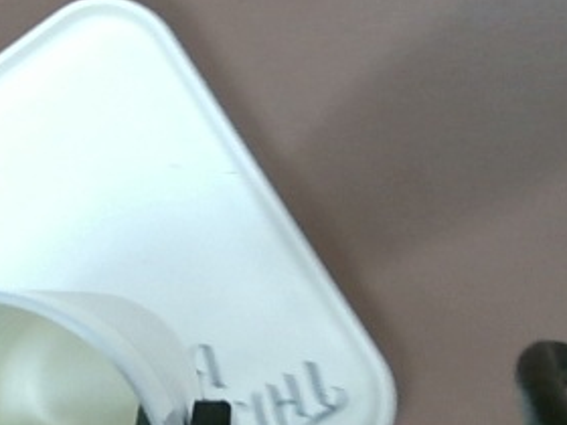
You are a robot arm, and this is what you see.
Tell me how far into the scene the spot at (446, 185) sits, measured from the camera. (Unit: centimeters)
~32 cm
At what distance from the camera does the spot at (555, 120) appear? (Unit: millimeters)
~311 mm
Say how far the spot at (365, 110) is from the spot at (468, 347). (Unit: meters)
~0.11 m
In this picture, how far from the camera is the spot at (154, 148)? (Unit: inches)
~13 in
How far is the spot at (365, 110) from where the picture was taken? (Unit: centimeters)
~32 cm
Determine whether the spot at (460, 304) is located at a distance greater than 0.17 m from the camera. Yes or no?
yes
